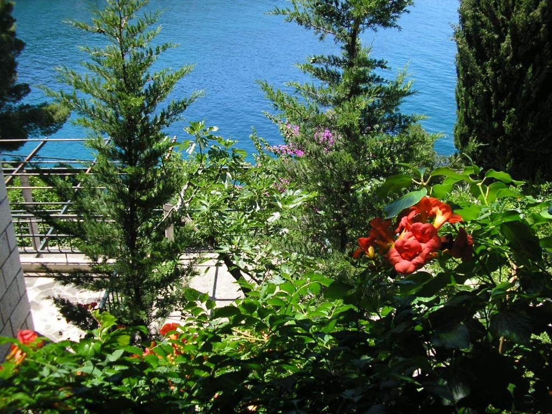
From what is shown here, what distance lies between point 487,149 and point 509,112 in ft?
1.68

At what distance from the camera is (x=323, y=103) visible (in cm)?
257

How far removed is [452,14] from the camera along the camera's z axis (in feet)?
82.4

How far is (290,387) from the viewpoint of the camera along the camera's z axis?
761 mm

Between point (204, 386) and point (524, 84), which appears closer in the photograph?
point (204, 386)

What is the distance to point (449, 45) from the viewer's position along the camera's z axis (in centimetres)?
2173

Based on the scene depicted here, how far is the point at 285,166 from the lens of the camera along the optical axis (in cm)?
268

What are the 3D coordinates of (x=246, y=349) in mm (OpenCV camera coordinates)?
(-76, 360, 1245)

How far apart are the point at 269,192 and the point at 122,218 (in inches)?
38.4

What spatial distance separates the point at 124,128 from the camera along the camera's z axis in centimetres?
247

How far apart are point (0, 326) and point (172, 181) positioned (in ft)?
3.50

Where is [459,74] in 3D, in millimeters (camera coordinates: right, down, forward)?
(2354, -1709, 6336)

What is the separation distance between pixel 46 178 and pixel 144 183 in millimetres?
621

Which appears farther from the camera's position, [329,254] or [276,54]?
[276,54]

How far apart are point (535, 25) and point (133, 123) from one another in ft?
16.0

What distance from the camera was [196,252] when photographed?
3766 millimetres

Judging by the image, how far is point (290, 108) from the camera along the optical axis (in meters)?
2.54

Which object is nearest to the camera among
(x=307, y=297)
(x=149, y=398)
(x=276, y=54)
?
(x=149, y=398)

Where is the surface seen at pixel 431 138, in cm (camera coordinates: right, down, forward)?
(81, -36, 257)

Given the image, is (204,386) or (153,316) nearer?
(204,386)

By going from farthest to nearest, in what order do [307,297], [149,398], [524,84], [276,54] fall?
[276,54], [524,84], [307,297], [149,398]

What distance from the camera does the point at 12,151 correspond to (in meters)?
13.5

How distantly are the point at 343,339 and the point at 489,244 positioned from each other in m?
0.33
